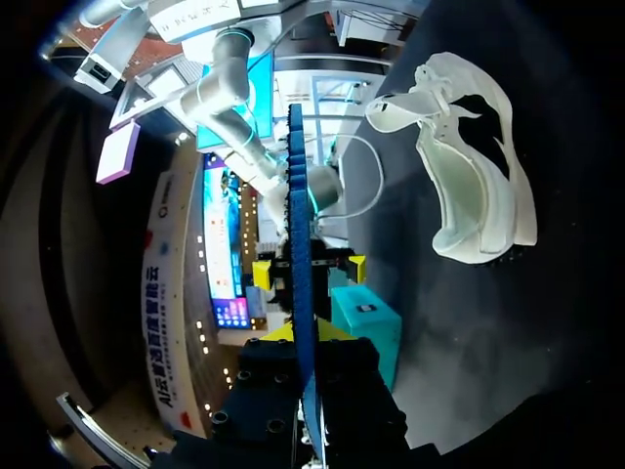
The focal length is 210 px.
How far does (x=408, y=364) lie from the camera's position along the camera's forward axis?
405 mm

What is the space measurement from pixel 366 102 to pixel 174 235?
17.216ft

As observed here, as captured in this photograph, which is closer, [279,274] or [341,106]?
[279,274]

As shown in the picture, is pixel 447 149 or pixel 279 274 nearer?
pixel 447 149

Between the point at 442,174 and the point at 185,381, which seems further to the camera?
the point at 185,381

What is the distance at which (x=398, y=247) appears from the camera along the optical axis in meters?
0.498

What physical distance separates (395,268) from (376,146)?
0.375 meters

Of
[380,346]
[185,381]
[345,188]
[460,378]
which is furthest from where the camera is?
[185,381]

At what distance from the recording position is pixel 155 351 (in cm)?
407.7

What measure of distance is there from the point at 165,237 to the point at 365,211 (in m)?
5.573

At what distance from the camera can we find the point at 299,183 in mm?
76

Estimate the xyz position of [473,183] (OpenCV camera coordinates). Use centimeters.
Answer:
(15.5, -5.4, 14.7)

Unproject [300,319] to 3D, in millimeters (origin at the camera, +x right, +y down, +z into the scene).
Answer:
(-4, 28, 69)

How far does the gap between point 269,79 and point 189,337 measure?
6.485 metres

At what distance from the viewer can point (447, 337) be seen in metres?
0.277

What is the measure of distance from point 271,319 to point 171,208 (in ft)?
15.274

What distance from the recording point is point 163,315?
4346mm

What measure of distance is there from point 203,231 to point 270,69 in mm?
5928

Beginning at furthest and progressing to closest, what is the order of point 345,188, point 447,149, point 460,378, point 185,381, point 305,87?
1. point 185,381
2. point 305,87
3. point 345,188
4. point 460,378
5. point 447,149

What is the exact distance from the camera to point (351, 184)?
3.117 feet

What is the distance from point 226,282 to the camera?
6.326 metres

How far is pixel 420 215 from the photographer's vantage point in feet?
1.261

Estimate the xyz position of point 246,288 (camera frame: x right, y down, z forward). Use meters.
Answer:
(-2.097, 1.609, 6.411)
